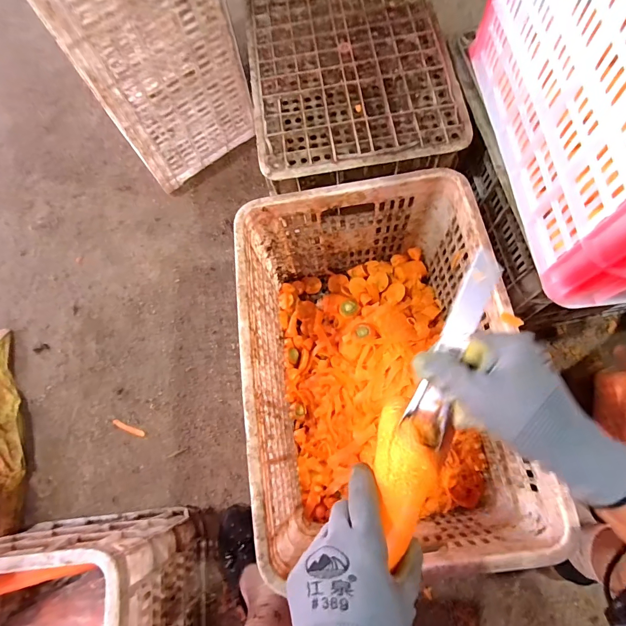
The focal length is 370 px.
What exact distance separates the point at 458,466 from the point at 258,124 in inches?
25.39

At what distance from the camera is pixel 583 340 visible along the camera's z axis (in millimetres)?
717

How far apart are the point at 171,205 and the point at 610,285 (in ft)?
2.89

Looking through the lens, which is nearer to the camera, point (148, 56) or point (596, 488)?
point (596, 488)

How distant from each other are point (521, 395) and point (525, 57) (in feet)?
1.59

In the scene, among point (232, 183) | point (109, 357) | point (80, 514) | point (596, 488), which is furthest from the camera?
point (232, 183)

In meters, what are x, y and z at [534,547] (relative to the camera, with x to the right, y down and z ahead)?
(0.245, 0.260, 0.407)

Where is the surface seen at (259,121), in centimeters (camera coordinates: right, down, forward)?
(-9.0, -32.1, 61.6)

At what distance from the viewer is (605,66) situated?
36.7 centimetres

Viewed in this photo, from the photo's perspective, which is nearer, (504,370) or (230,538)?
(504,370)

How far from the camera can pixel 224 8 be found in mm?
659

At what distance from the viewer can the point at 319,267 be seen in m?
0.77

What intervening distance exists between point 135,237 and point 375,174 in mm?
597

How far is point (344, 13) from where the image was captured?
67.5cm

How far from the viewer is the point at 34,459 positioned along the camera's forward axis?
739mm

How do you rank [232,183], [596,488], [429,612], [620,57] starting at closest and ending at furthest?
[596,488]
[620,57]
[429,612]
[232,183]

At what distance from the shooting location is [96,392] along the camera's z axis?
30.31 inches

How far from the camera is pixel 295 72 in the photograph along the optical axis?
64.4 centimetres

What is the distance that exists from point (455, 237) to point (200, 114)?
605mm

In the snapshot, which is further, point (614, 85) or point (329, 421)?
point (329, 421)

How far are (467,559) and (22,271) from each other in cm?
104.4

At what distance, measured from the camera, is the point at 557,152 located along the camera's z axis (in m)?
0.45

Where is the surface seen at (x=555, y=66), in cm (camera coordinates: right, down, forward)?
(28.7, -29.1, 43.5)
